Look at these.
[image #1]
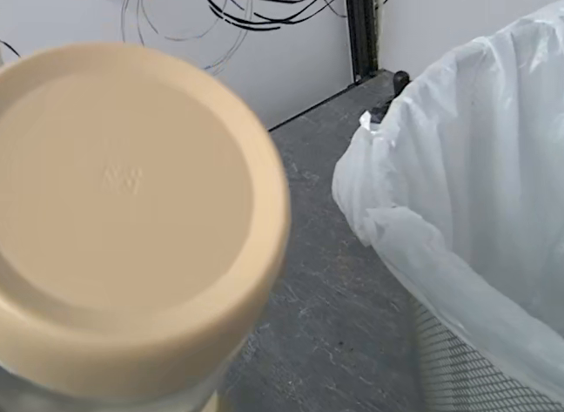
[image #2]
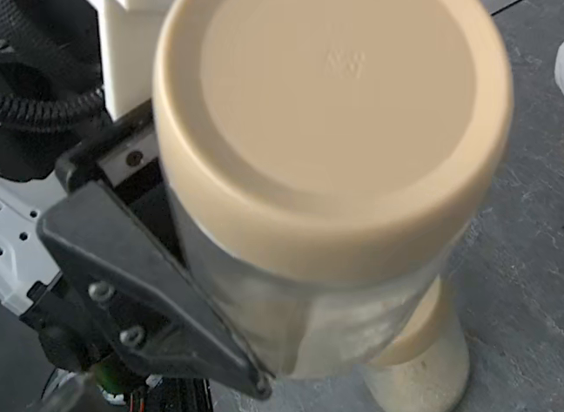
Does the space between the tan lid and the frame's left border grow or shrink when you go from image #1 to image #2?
Grow.
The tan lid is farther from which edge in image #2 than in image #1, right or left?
Left.
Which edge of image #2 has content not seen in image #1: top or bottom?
Bottom.
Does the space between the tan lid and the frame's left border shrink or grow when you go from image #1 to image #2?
Grow.
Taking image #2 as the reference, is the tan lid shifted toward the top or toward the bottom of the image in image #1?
Toward the bottom.
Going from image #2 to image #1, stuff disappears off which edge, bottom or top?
Bottom.
